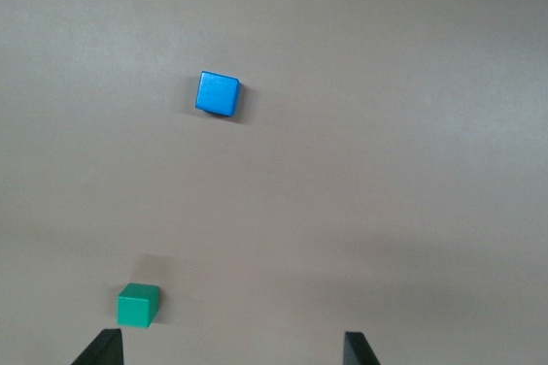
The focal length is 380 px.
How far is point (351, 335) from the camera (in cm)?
15.2
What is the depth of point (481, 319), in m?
0.614
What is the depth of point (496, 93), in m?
0.542
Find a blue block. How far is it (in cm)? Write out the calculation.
Position in the image: (217, 93)
Opposite edges: (198, 89), (237, 98)
Apparent span = sqrt((237 - 198)**2 + (98 - 89)**2) = 40 px
Actual span ~ 5.3 cm
Distance = focal length * actual span / apparent span = 380 * 5.3 / 40 = 50.4 cm
